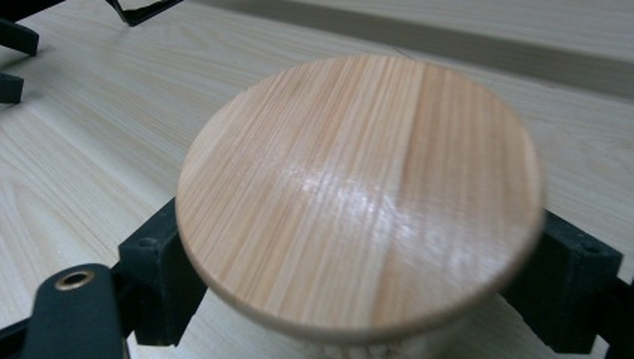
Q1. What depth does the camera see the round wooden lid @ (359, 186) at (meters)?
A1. Close to 0.056 meters.

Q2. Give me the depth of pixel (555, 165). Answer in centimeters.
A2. I'd estimate 15.7 centimeters.

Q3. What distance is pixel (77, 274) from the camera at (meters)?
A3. Around 0.063 meters.

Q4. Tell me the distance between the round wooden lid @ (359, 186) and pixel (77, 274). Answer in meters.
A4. approx 0.057 meters

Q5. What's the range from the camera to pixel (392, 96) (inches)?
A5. I'd estimate 2.8 inches.

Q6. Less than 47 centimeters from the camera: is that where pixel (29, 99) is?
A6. Yes

